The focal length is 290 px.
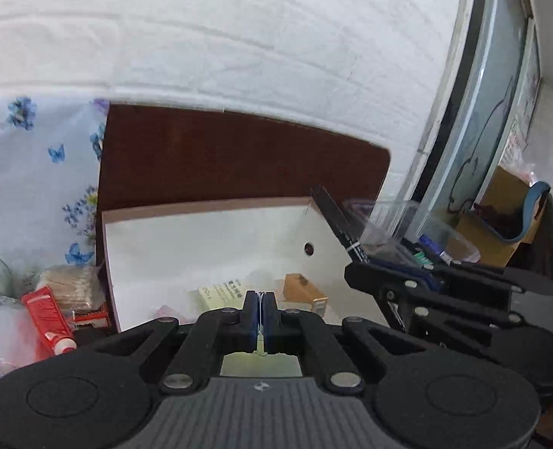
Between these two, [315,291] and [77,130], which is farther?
[315,291]

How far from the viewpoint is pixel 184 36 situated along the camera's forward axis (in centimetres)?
24.7

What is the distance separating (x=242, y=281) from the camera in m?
0.40

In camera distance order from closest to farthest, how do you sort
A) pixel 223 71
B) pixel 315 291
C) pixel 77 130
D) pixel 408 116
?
pixel 77 130 → pixel 223 71 → pixel 315 291 → pixel 408 116

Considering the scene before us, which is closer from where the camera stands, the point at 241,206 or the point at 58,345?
the point at 58,345

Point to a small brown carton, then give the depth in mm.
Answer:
(305, 291), 361 mm

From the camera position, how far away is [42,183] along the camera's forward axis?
0.692 ft

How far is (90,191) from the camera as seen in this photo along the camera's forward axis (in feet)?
0.81

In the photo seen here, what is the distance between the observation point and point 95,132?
8.83 inches

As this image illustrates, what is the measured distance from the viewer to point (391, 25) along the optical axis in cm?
38.8

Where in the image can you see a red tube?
(46,320)

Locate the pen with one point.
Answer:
[336, 215]

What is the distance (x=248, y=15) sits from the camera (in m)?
0.27

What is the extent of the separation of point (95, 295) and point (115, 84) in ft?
0.73

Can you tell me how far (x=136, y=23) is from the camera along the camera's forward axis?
8.25 inches

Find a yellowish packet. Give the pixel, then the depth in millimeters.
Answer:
[223, 291], 352 millimeters

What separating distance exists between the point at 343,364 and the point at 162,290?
12.86 inches

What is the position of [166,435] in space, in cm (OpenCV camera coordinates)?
(-2.0, 3.9, 3.9)

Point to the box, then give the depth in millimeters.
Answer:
[208, 246], 372 millimeters

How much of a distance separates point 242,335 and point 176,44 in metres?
0.30

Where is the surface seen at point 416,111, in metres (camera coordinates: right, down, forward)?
(0.325, -0.259, 0.562)

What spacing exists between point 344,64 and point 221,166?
25.8 cm
